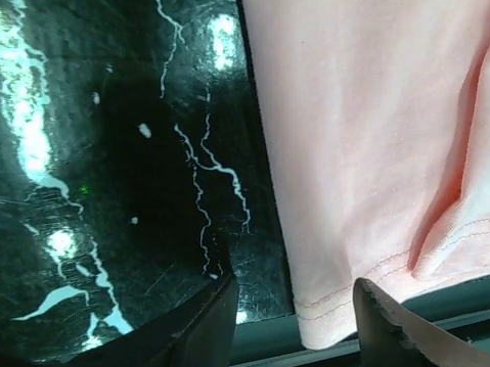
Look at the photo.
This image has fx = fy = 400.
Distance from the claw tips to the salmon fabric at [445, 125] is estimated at 0.083 m.
